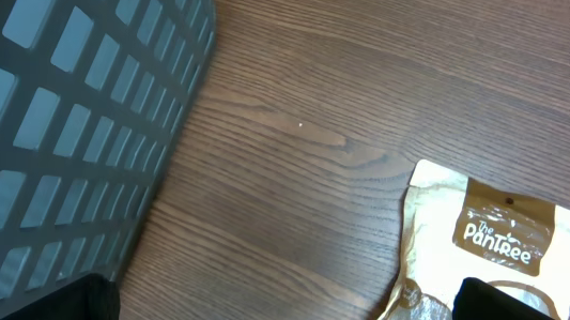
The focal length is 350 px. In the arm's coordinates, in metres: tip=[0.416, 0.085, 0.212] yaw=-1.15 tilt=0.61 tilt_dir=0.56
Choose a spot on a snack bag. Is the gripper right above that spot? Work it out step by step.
Snack bag: at (483, 232)
Spot straight below the gripper: (300, 246)
Error right in the image ~ 0.147 m
Error up in the image ~ 0.014 m
Image right, in the arm's axes = (cos(yaw), sin(yaw)) = (cos(-1.15), sin(-1.15)) = (0.408, -0.913)
Image up, in the arm's axes = (-sin(yaw), cos(yaw)) = (0.913, 0.408)
Move = error right * image right + error up * image up = 0.147 * (0.408, -0.913) + 0.014 * (0.913, 0.408) = (0.073, -0.128) m
Target = tip + move = (0.416, 0.085) + (0.073, -0.128) = (0.489, -0.043) m
Distance to move = sqrt(0.073**2 + (-0.128)**2) = 0.147 m
Lined up (within 0.02 m)? 0.147 >= 0.02, so no
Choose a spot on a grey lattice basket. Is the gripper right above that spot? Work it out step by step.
Grey lattice basket: at (72, 56)
Spot straight below the gripper: (300, 246)
Error right in the image ~ -0.095 m
Error up in the image ~ 0.091 m
Image right, in the arm's axes = (cos(yaw), sin(yaw)) = (cos(-1.15), sin(-1.15)) = (0.408, -0.913)
Image up, in the arm's axes = (-sin(yaw), cos(yaw)) = (0.913, 0.408)
Move = error right * image right + error up * image up = -0.095 * (0.408, -0.913) + 0.091 * (0.913, 0.408) = (0.044, 0.124) m
Target = tip + move = (0.416, 0.085) + (0.044, 0.124) = (0.460, 0.209) m
Distance to move = sqrt(0.044**2 + 0.124**2) = 0.132 m
Lined up (within 0.02 m)? 0.132 >= 0.02, so no
